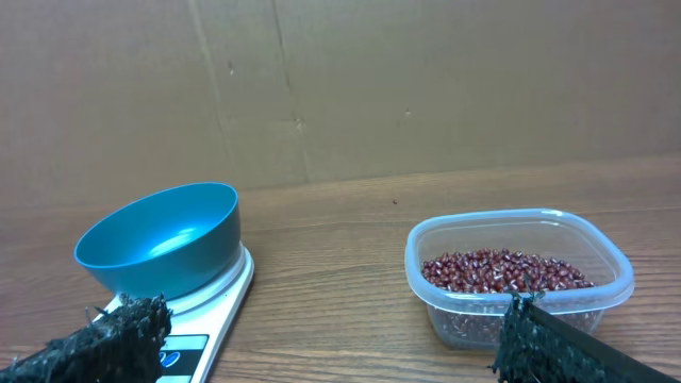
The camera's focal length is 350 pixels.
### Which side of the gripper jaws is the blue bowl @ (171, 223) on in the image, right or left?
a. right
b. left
b

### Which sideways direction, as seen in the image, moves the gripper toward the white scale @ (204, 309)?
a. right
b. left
b

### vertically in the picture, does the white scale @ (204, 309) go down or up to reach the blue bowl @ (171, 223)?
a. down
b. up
b

